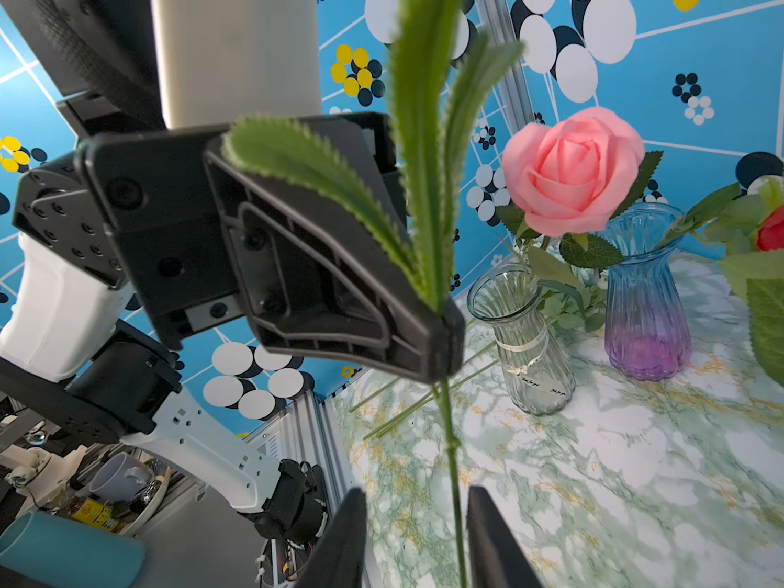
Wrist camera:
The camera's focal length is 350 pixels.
What move in the plane perpendicular to the gripper's axis makes the tool tip face the red rose at (x=780, y=234) head-on (centimeters)? Positive means right and up. -> 22.8, 2.9
Along the approach direction, how far must the gripper still advance to reach the red rose at (x=780, y=234) (centimeters)? -> 15.1
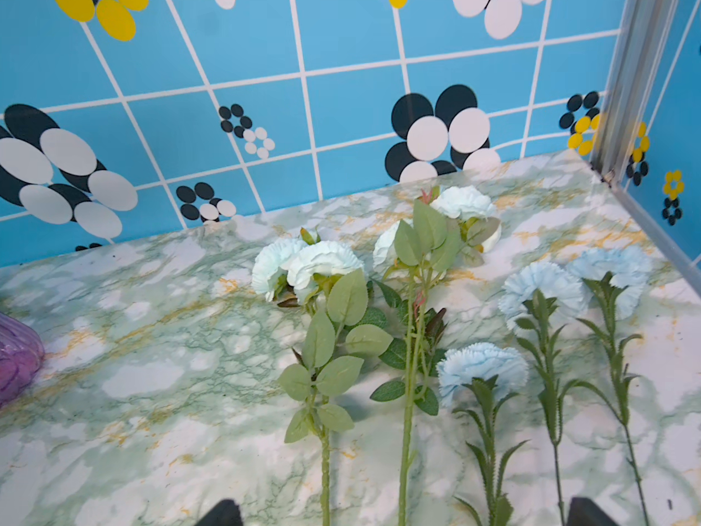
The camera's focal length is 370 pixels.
Along the approach direction, how far must the gripper still advance to reach the blue bloom at (x=482, y=360) (centimeters)? -> 17.0
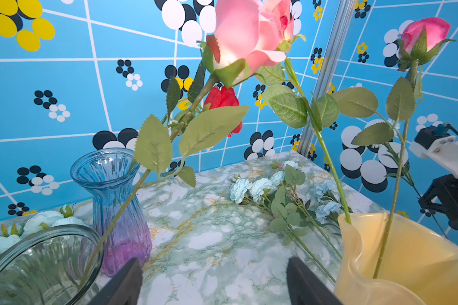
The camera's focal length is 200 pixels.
Along the approach direction, how far must the gripper still advance to reach the pink rosebud at (x=437, y=26) (centimeters)? -> 26.2
